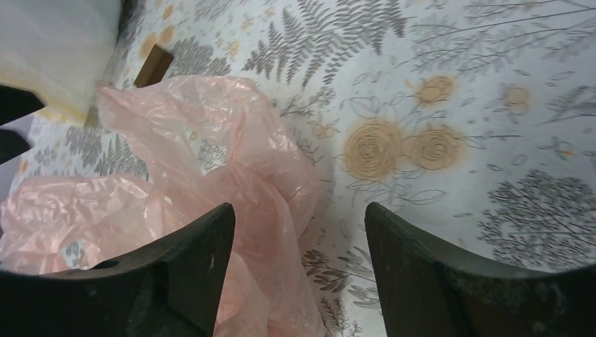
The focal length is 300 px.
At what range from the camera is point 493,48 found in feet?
0.60

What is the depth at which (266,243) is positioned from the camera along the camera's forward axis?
0.19 metres

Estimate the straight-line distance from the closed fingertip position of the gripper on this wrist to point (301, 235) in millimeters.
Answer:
83

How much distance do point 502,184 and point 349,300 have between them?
116 mm

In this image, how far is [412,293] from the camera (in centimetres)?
8.7

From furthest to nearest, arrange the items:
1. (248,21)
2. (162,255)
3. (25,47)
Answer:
(25,47), (248,21), (162,255)

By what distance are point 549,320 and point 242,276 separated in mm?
151

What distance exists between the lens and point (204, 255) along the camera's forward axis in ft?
0.34

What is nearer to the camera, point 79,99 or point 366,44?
point 366,44

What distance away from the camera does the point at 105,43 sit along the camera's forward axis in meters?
0.44

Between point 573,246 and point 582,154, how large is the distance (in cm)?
4.6

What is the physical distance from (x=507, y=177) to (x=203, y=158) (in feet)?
0.83

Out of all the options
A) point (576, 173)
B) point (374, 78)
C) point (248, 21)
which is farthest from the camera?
point (248, 21)

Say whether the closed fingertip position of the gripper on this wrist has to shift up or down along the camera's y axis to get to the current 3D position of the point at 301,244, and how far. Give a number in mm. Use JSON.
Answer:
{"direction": "down", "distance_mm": 36}

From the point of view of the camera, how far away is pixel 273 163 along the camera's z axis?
0.672ft

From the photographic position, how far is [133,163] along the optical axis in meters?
0.38

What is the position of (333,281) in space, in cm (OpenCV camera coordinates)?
(2.2, 7.5, 20.7)

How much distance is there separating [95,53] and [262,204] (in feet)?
1.29

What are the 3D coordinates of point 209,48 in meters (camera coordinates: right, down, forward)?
(-0.103, -0.139, 0.339)

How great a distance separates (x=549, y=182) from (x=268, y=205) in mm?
156

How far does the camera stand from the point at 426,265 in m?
0.08

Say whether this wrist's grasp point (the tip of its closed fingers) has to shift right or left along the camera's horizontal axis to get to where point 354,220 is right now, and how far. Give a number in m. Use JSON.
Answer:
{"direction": "right", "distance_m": 0.037}

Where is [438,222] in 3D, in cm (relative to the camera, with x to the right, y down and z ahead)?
(8.2, 3.0, 18.0)

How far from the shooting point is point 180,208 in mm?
194

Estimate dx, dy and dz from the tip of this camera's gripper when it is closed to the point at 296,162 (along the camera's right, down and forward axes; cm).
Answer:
(-0.2, -2.5, 5.5)

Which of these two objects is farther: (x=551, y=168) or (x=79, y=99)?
(x=79, y=99)

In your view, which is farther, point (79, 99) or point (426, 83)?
point (79, 99)
